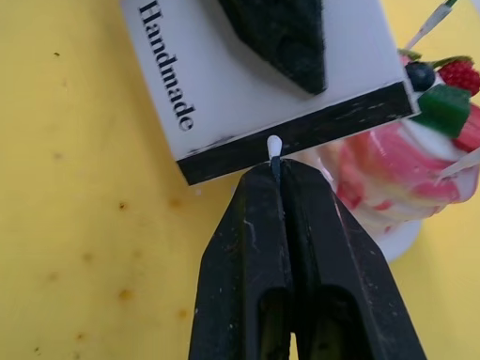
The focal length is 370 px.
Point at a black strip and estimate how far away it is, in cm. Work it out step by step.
Position in the image: (374, 108)
Edge pixels: (183, 172), (408, 97)
Size in pixels = √((408 − 183)² + (172 − 97)²) = 237 px
Actual size ≈ 8.3 cm
Depth = focal length × actual size / size in pixels = 370 × 8.3 / 237 = 13.0 cm
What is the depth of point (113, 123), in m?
0.168
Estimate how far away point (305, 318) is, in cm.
6.2
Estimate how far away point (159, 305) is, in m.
0.144
